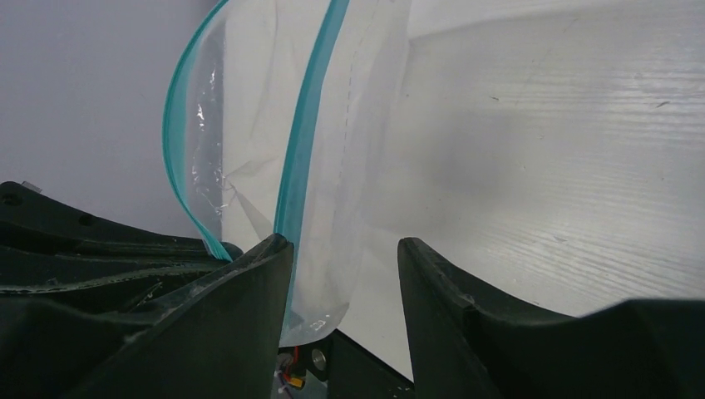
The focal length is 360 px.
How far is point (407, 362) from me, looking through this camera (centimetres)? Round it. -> 39 centimetres.
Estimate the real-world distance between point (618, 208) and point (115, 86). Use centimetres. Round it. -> 67 centimetres.
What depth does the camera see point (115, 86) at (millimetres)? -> 563 millimetres.
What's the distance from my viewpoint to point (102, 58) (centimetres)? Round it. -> 54 centimetres.
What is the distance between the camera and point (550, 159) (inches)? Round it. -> 11 inches.
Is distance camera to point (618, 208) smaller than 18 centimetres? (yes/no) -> No.
